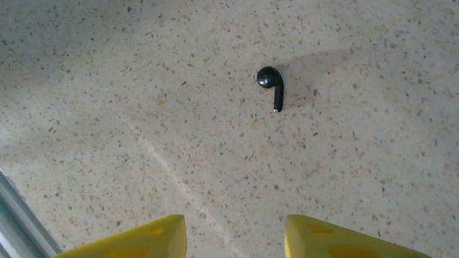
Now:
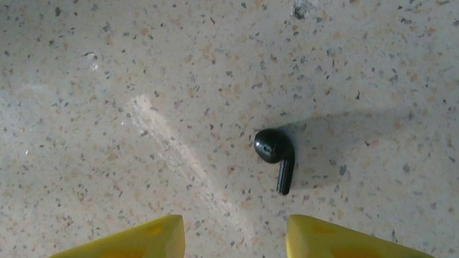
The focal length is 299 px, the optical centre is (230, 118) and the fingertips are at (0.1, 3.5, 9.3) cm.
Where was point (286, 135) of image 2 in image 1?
[277, 70]
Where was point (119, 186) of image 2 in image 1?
[165, 124]
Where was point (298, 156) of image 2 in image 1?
[286, 86]
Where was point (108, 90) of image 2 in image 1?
[160, 56]
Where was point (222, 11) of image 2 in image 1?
[233, 0]
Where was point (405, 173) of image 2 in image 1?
[354, 89]
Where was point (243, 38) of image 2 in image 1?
[247, 14]
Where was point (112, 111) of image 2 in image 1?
[162, 70]
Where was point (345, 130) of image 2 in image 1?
[314, 65]
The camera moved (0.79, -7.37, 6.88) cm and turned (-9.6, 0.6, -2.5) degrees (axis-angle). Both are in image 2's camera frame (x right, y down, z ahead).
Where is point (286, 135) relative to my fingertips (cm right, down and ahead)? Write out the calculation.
Match in image 1: (277, 70)
Lens distortion: small
Without the rotation = (277, 70) rotated by (9.6, -0.6, 2.5) degrees = (279, 19)
Parallax in y = 19 − 135 = -116 px
Pixels from centre = 19 − 118 = -99 px
Depth = (focal length × move down − pixels from centre × move ahead) ÷ parallax = (299 × (-7.37) − (-99) × 6.88) ÷ (-116) = (-2203.63 − (-681.12)) ÷ (-116) = -1522.51 ÷ (-116) = 13.1 cm
Right of the camera = (x − centre x) × depth ÷ focal length = (286 − 230) × 13.1 ÷ 299 = 2.5 cm
Down from the camera = (y − centre y) × depth ÷ focal length = (135 − 118) × 13.1 ÷ 299 = 0.7 cm
From the fingertips = (right, down, depth) − fingertips = (2.5, 0.7, 13.1) − (0.1, 3.5, 9.3) = (2.4, -2.8, 3.8) cm
If I closed now, would that point be between the fingertips? no
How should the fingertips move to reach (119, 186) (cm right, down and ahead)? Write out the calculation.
Match in image 1: (165, 124)
Lens distortion: small
Without the rotation = (165, 124) rotated by (9.6, -0.6, 2.5) degrees = (162, 71)
Parallax in y = 71 − 186 = -115 px
Pixels from centre = 71 − 118 = -47 px
Depth = (focal length × move down − pixels from centre × move ahead) ÷ parallax = (299 × (-7.37) − (-47) × 6.88) ÷ (-115) = (-2203.63 − (-323.36)) ÷ (-115) = -1880.27 ÷ (-115) = 16.4 cm
Right of the camera = (x − centre x) × depth ÷ focal length = (119 − 230) × 16.4 ÷ 299 = -6.1 cm
Down from the camera = (y − centre y) × depth ÷ focal length = (186 − 118) × 16.4 ÷ 299 = 3.7 cm
From the fingertips = (right, down, depth) − fingertips = (-6.1, 3.7, 16.4) − (0.1, 3.5, 9.3) = (-6.2, 0.2, 7.1) cm
If I closed now, would that point be between the fingertips? no
